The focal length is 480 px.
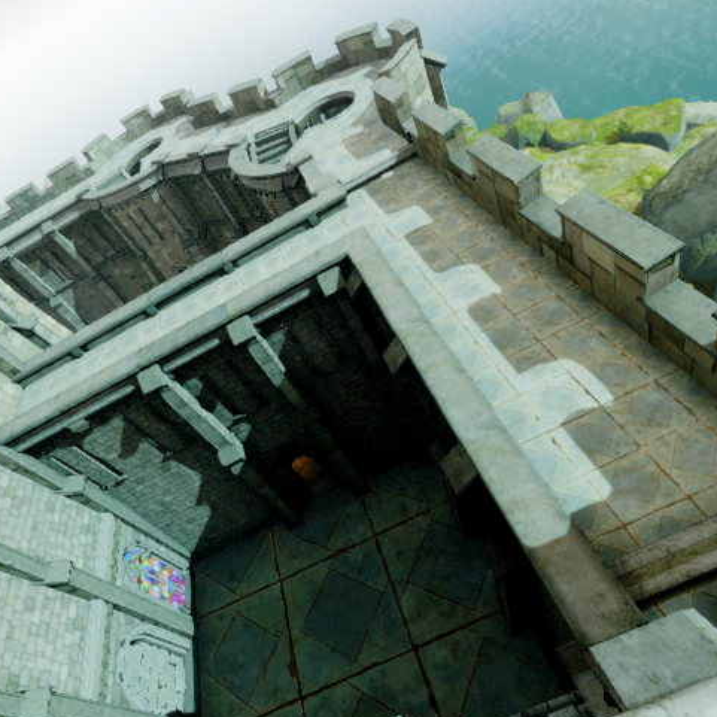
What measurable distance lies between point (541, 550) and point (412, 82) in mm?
18417

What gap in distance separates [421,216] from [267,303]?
5.26m

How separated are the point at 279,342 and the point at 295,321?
37.1 inches

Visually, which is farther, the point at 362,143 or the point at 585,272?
the point at 362,143

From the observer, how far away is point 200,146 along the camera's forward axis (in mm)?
24915

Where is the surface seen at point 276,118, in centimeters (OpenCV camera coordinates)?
(-435, -1256, 2417)

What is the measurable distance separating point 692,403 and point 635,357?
1192 mm

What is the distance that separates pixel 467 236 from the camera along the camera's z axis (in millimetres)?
12948

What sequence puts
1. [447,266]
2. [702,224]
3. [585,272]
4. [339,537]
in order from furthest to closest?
[702,224] > [339,537] > [447,266] > [585,272]

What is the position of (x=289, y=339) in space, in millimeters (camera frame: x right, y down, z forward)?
(-2306, -663, 15480)

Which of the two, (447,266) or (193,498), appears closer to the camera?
(447,266)

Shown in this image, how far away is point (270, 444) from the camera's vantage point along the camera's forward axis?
18366mm

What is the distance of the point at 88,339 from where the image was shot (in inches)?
643

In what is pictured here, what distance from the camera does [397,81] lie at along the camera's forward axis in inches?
729

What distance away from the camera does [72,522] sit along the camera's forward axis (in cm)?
1589

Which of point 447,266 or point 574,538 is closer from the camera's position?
point 574,538

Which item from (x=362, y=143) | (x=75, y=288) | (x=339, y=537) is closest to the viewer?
(x=362, y=143)

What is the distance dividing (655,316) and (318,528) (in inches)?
611

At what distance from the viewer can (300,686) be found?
16.7 meters

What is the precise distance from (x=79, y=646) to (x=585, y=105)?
66.9 meters

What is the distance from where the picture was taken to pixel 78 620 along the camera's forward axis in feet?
46.9

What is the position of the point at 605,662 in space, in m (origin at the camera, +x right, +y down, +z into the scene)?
(1.36, 1.68, 2.85)

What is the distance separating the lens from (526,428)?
8934 mm
